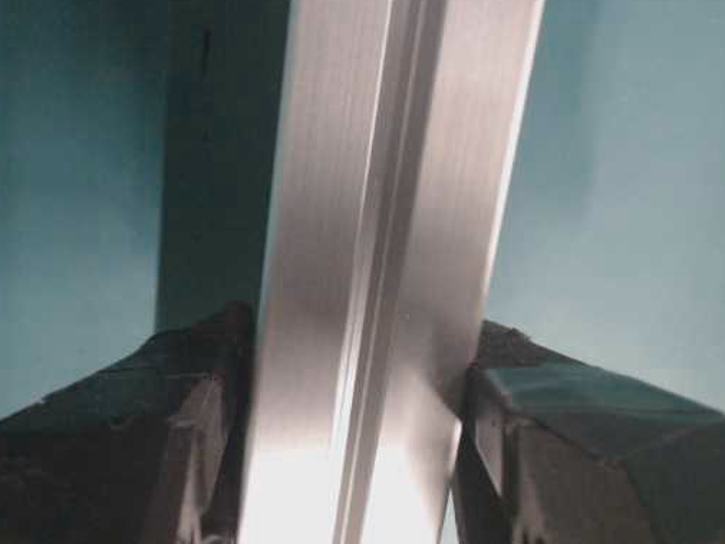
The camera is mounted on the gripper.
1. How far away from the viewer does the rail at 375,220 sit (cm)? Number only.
11.8
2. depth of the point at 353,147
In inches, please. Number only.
4.5
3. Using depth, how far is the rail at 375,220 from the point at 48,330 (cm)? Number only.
9.0
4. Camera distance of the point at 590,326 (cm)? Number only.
18.4
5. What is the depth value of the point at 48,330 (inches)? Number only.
7.1
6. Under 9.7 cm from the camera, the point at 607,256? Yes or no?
No.
